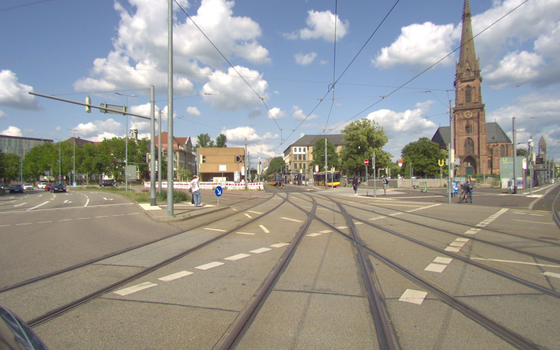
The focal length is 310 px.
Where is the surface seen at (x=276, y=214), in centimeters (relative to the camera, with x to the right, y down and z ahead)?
(-19, 178, 1447)

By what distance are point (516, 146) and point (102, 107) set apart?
118ft

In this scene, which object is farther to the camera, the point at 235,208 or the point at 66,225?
the point at 235,208

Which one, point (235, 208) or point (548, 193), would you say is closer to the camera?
point (235, 208)

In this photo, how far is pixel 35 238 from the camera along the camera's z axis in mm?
8965

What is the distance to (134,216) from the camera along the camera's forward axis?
14.3 meters

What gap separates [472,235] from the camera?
8507 millimetres

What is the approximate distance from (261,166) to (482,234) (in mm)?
39030

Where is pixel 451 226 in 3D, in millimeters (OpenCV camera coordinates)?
(5556, 1620, 10392)

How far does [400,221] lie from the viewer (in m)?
11.4

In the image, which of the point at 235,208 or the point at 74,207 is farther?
the point at 74,207

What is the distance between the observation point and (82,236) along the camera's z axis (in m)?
9.02

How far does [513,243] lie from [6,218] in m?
20.7

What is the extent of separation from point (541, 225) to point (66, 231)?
15709 mm

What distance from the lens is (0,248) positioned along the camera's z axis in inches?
297

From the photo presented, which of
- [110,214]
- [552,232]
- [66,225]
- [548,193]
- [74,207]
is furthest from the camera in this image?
[548,193]

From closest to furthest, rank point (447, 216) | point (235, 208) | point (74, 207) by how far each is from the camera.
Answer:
point (447, 216), point (235, 208), point (74, 207)

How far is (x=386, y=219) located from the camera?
12238 millimetres

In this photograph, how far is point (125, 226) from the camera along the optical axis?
36.7 ft

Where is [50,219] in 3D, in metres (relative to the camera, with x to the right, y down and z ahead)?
(-10.72, 2.02, 14.19)

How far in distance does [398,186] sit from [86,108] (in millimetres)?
45090

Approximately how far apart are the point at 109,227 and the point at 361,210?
1146cm

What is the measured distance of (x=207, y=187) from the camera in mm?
45506
